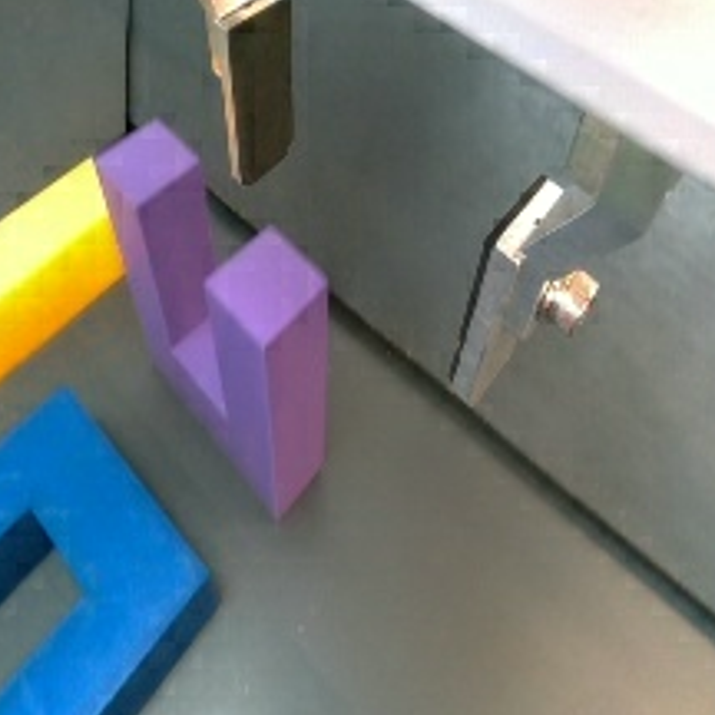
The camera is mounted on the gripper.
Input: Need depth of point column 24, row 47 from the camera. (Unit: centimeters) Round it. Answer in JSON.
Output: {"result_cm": 31}
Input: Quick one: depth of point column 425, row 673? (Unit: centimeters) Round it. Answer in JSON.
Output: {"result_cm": 22}
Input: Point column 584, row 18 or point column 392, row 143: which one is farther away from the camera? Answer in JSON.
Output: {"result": "point column 392, row 143"}
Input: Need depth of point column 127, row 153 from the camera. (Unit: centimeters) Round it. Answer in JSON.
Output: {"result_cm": 20}
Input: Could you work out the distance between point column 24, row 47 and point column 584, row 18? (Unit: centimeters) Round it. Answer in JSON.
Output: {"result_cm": 36}
